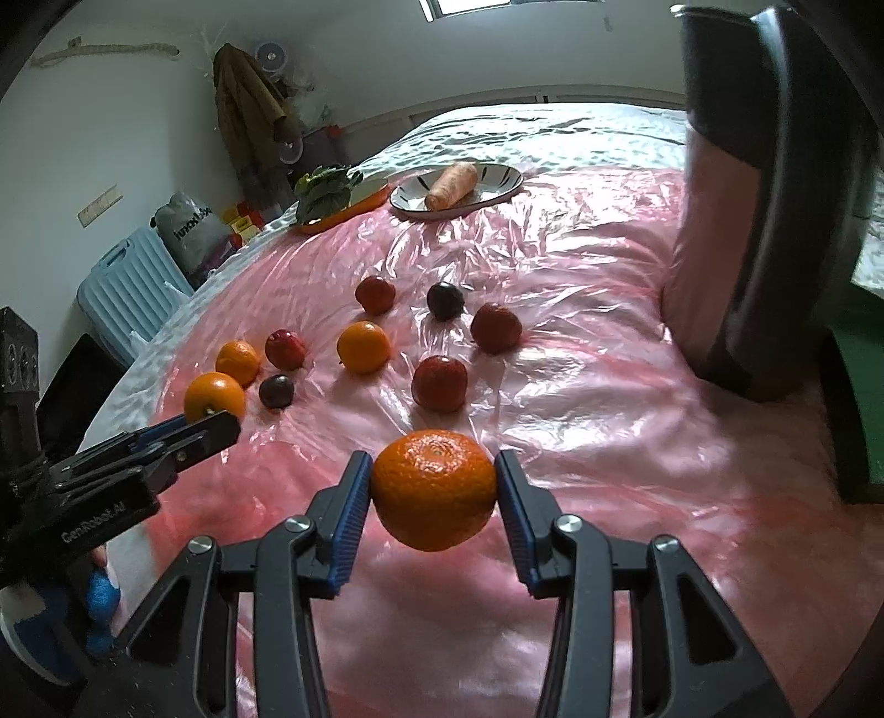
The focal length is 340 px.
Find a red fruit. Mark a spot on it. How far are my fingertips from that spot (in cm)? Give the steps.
Where the fingertips would meet: at (435, 463), depth ~ 12.9 cm
Red fruit: at (440, 377), depth ~ 19.2 cm
Ahead = object depth - fingertip depth = 19.2 - 12.9 = 6.3 cm
Right of the fingertips ~ 0.3 cm
Down from the fingertips ~ -3.2 cm
Distance = sqrt(ahead**2 + right**2 + down**2) = sqrt(6.3**2 + 0.3**2 + (-3.2)**2) = 7.1 cm
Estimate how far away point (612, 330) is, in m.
0.204
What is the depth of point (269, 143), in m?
1.312
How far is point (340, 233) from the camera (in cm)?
39.9
